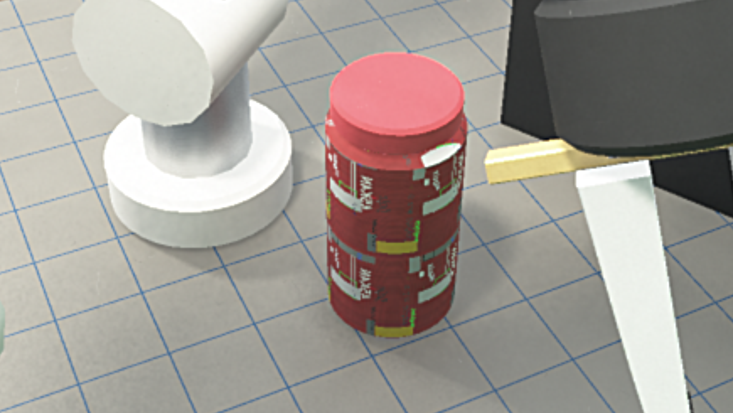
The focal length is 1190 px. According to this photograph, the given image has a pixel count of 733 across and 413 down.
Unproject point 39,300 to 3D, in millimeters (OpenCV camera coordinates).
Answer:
(-169, 48, 631)

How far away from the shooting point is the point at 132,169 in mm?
654

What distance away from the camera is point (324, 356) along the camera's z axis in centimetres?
60.4

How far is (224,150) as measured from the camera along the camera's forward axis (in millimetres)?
643

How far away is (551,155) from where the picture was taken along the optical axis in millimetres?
281

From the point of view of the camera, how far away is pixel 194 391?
0.588 m

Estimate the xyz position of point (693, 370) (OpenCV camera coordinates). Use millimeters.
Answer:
(164, 82, 598)

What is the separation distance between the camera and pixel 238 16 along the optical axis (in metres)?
0.587

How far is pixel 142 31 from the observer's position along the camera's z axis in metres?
0.571

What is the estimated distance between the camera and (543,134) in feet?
2.380

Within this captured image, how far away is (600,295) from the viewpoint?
2.082 feet
